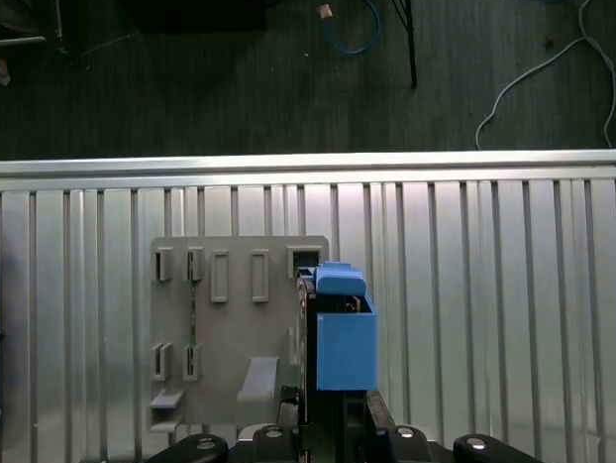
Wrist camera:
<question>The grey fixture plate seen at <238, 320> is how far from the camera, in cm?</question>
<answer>about 45.1 cm</answer>
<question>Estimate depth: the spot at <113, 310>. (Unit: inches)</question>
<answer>about 17.9 in</answer>
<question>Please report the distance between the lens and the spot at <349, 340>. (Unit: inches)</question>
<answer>about 4.8 in</answer>
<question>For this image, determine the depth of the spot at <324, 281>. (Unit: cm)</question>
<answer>about 13.0 cm</answer>
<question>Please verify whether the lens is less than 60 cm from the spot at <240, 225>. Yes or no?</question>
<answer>yes</answer>
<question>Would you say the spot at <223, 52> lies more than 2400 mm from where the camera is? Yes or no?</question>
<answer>no</answer>
